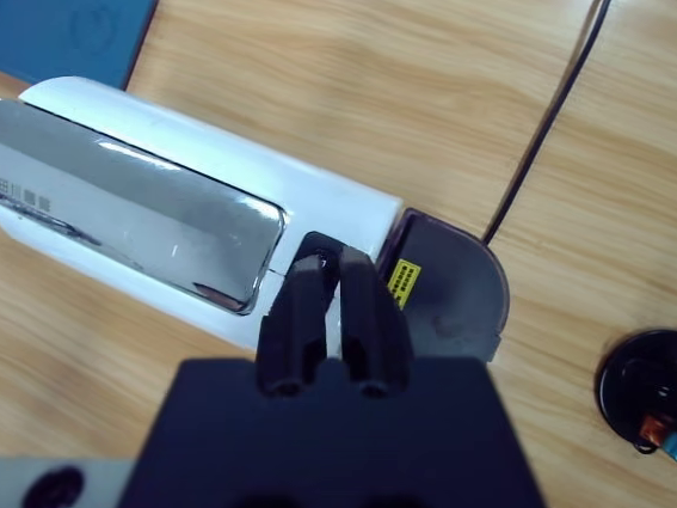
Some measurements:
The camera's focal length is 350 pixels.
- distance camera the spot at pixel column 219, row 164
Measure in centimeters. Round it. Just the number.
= 16
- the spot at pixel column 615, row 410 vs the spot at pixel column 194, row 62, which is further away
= spot at pixel column 194, row 62
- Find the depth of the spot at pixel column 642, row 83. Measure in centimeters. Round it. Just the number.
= 33
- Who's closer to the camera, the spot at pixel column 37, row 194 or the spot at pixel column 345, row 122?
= spot at pixel column 37, row 194
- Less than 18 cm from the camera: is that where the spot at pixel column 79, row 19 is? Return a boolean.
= false
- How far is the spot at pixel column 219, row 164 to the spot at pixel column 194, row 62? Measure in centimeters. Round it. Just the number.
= 30
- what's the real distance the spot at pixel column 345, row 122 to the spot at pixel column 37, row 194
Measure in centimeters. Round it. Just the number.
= 27
